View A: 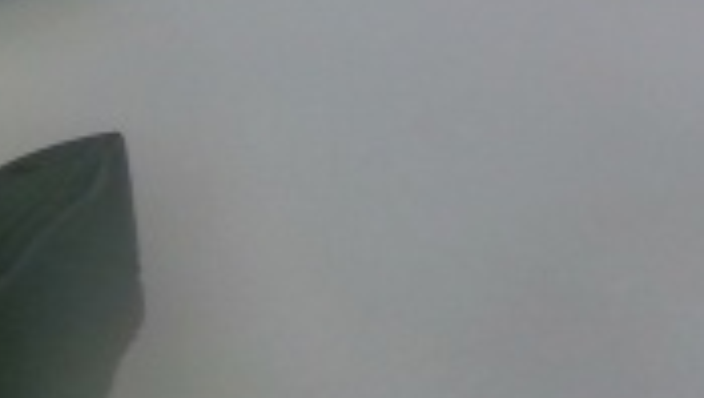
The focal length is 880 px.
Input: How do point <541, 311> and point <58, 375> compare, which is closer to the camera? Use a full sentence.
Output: From the camera's viewpoint, the closer of point <541, 311> and point <58, 375> is point <58, 375>.
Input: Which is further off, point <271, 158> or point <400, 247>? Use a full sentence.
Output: Out of point <271, 158> and point <400, 247>, the one further from the camera is point <271, 158>.
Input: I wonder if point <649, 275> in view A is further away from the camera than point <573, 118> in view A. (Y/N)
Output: N.
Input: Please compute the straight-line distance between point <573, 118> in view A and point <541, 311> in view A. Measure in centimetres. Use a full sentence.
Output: In the real scene, point <573, 118> in view A and point <541, 311> in view A are separated by 10 centimetres, point to point.
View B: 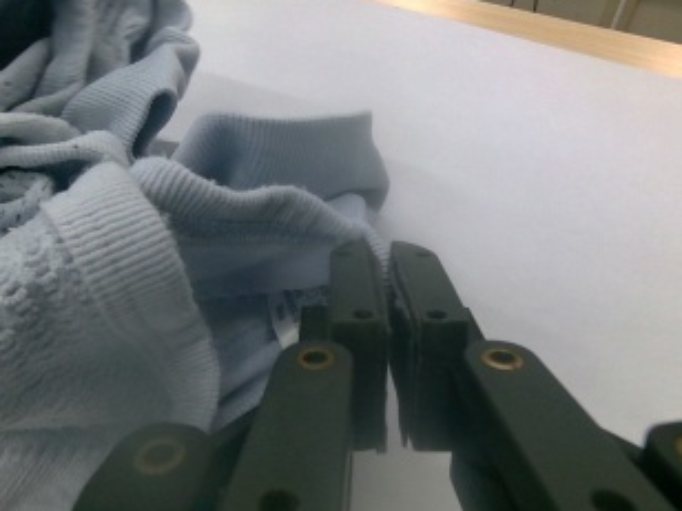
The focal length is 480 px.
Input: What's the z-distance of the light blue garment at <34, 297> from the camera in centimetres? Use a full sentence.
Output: From where the picture was taken, the light blue garment at <34, 297> is about 8 centimetres away.
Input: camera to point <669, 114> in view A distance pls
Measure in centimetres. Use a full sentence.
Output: The camera is separated from point <669, 114> in view A by 30 centimetres.
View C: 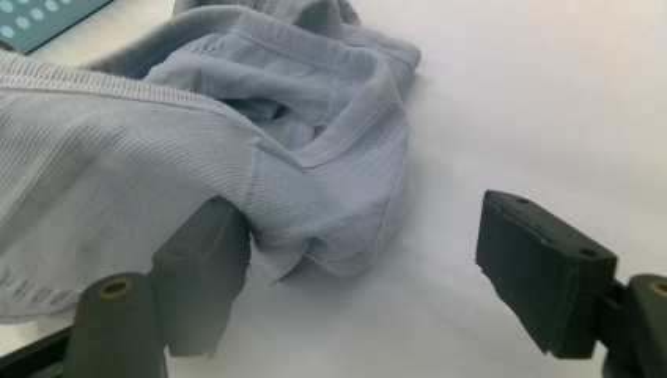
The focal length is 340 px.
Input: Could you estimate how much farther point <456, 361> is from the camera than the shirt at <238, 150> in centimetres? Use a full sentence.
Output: The range offset of point <456, 361> beyond the shirt at <238, 150> is 3 centimetres.
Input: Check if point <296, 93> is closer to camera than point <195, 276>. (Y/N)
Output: N.
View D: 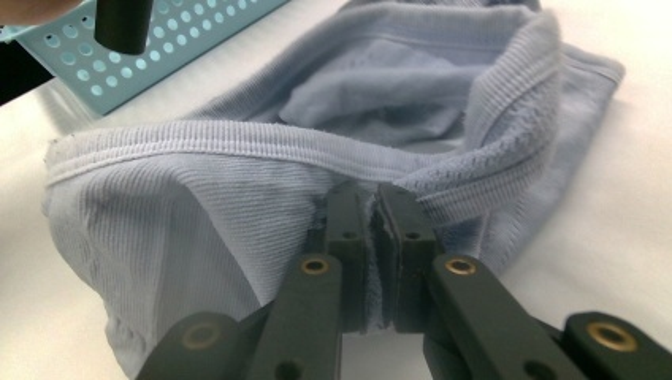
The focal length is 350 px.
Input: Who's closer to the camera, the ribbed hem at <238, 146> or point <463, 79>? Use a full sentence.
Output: Between the ribbed hem at <238, 146> and point <463, 79>, the lens is nearest to the ribbed hem at <238, 146>.
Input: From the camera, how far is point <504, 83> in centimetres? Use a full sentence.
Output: The image puts point <504, 83> at a depth of 10 centimetres.
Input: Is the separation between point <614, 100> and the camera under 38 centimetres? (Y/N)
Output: Y.
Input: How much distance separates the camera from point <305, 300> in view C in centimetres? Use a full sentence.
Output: The image puts point <305, 300> in view C at a depth of 15 centimetres.
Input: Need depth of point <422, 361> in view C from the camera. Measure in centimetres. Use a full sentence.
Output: Seen from the camera, point <422, 361> in view C lies at a depth of 13 centimetres.
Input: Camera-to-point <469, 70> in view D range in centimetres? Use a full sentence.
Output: Measured from the camera, point <469, 70> in view D is 17 centimetres away.
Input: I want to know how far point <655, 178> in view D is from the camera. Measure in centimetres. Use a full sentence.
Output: Along the camera's viewing axis, point <655, 178> in view D is 15 centimetres out.
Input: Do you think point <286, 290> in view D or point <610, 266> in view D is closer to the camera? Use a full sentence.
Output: Looking at point <286, 290> in view D and point <610, 266> in view D, what sits nearer the lens is point <286, 290> in view D.
